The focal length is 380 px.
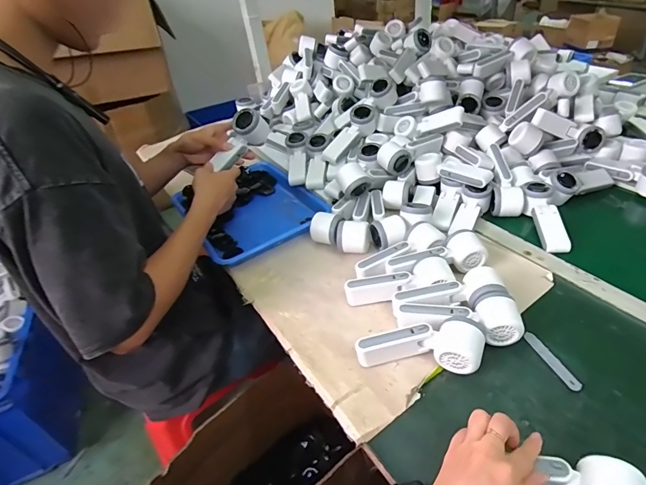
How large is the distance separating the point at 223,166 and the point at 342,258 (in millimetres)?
310

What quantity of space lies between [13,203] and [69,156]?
74 mm

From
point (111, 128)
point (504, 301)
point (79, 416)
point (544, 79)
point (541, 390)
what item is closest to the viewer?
point (541, 390)

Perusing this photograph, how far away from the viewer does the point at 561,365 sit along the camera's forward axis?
0.470 m

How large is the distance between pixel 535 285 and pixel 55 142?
0.671m

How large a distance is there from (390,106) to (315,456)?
90.4 cm

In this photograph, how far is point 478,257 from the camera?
23.81 inches

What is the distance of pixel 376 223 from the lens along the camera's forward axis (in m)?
0.683

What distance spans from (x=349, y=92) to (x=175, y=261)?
0.698 m

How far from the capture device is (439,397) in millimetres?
470

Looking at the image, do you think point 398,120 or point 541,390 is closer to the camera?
point 541,390

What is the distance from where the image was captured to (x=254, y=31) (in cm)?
118.2

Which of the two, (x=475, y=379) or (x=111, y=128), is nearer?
(x=475, y=379)

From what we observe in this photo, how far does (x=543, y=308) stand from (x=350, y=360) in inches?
11.79

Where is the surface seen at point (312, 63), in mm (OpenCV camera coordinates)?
(-26, -530, 1147)

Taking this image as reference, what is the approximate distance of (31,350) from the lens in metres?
1.147

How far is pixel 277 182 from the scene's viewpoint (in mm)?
946

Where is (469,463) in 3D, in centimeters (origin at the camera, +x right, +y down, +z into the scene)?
(13.4, 20.0, 33.4)

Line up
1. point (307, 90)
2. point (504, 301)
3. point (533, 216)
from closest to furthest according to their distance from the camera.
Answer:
1. point (504, 301)
2. point (533, 216)
3. point (307, 90)

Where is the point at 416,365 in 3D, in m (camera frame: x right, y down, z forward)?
(0.128, 0.165, 0.505)

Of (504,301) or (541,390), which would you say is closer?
(541,390)

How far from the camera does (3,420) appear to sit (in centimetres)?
105.6

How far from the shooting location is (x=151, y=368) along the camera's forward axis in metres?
0.717
